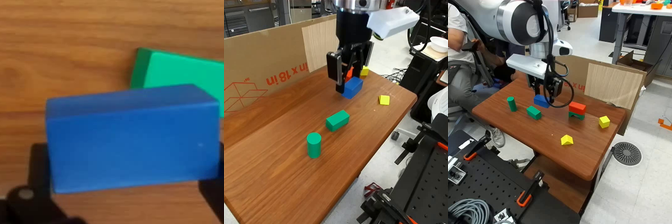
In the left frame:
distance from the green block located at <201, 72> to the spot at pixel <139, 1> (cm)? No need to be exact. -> 6 cm
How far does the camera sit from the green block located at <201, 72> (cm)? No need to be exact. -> 24 cm
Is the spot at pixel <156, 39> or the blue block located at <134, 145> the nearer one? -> The blue block located at <134, 145>
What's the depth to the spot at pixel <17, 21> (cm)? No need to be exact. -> 25 cm
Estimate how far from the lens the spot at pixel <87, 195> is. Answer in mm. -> 276 mm
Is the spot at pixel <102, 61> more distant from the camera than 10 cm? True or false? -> True
